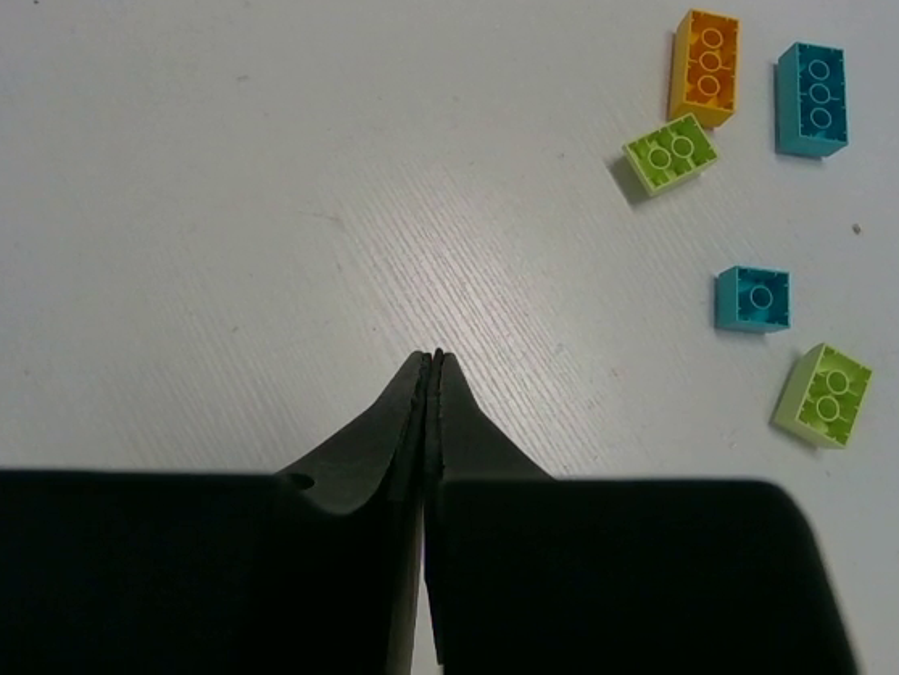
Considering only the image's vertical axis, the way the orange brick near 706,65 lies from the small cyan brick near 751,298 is up.
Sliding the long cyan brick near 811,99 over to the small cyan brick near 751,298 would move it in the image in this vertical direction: down.
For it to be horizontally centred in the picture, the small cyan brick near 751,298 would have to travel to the left.
